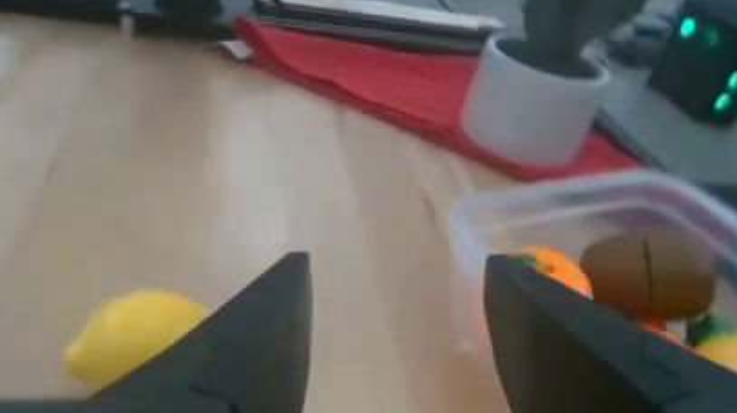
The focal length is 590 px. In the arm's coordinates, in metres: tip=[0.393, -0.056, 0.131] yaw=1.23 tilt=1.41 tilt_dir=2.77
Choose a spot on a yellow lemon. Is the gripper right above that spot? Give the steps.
Yellow lemon: at (142, 321)
Spot straight below the gripper: below the picture
Error right in the picture ≈ -0.065 m
Error up in the picture ≈ 0.083 m
Picture right, in the arm's axes = (cos(yaw), sin(yaw)) = (cos(1.23), sin(1.23)) = (0.334, 0.942)
Picture up, in the arm's axes = (-sin(yaw), cos(yaw)) = (-0.942, 0.334)
Move = error right · picture right + error up · picture up = -0.065 · (0.334, 0.942) + 0.083 · (-0.942, 0.334) = (-0.100, -0.034) m
Goal = tip + move = (0.393, -0.056) + (-0.100, -0.034) = (0.293, -0.090) m
Length of the move = √((-0.100)² + (-0.034)²) = 0.106 m
Lined up (within 0.02 m)? 0.106 ≥ 0.02, so no
